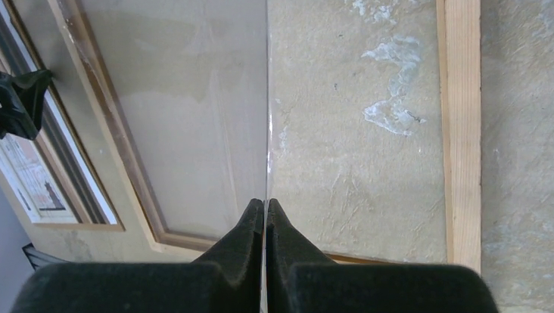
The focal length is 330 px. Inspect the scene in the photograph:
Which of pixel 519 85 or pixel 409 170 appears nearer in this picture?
pixel 519 85

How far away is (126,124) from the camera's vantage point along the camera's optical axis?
1.136 ft

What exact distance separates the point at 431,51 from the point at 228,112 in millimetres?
154

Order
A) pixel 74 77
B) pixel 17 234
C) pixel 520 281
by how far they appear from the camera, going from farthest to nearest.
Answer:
pixel 17 234
pixel 74 77
pixel 520 281

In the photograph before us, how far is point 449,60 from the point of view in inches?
7.19

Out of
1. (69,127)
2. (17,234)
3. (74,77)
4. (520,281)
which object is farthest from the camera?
(17,234)

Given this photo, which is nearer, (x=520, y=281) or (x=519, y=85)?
(x=519, y=85)

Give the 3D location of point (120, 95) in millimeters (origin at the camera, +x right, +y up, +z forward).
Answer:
(-159, 62, 332)

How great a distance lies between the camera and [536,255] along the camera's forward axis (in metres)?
0.199

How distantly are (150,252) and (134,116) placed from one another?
0.655 ft

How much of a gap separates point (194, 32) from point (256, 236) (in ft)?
0.689

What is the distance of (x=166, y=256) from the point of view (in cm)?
41.2

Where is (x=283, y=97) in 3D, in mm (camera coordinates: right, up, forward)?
(4, 43, 243)

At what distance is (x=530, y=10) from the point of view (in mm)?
161

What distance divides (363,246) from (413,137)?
3.86 inches

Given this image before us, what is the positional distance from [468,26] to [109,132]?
1.151 ft

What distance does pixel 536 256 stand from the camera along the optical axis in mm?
199

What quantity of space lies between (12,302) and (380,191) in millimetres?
846

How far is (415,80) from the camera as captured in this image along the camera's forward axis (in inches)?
7.71

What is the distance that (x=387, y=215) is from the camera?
0.238 m

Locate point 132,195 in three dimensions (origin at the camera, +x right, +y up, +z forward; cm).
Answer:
(-17.5, -4.7, 39.1)

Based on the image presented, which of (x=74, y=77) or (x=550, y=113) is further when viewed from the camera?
(x=74, y=77)

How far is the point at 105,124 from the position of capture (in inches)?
14.38
